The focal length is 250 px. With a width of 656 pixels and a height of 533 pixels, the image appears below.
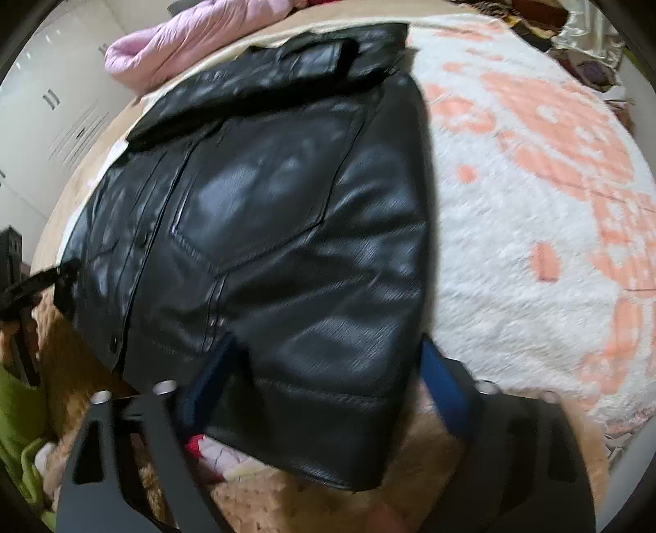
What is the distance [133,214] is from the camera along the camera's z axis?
193 mm

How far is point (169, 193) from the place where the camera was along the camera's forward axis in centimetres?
18.4

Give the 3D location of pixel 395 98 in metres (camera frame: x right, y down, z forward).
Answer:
(0.048, -0.120, 0.142)

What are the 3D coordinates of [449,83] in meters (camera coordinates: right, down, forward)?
(0.126, -0.188, 0.180)

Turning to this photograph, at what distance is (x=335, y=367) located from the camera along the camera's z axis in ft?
0.324

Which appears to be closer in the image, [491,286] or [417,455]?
[417,455]

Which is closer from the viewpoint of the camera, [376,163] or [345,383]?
[345,383]

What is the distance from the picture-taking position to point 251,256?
129mm

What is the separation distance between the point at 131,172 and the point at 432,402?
0.395m

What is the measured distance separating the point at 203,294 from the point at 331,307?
0.076 m

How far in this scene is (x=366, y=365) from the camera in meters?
0.095

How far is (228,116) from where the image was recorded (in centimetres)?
23.9

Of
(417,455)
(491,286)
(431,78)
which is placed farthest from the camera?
(431,78)

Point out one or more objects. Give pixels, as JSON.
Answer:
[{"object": "pink quilted coat", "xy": [197, 41]}]

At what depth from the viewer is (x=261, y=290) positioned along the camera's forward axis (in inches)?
4.79

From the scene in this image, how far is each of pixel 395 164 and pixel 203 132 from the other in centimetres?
22.2

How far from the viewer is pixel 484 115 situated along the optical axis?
0.492 feet

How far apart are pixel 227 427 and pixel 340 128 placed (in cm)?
19.4
